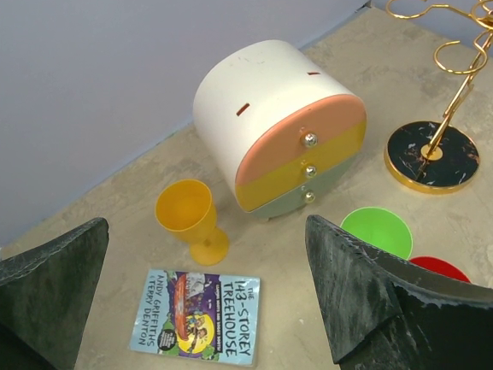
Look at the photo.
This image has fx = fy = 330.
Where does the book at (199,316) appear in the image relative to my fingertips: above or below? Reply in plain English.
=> The book at (199,316) appears below the fingertips in the image.
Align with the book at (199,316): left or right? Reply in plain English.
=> Compared with the jaws, the book at (199,316) is off to the left.
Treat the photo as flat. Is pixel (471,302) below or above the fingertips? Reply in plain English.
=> Pixel (471,302) appears below the fingertips in the photo.
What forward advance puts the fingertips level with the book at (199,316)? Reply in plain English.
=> Depth-wise, along the approach, the book at (199,316) lies in front of the fingers by 9.9 cm.
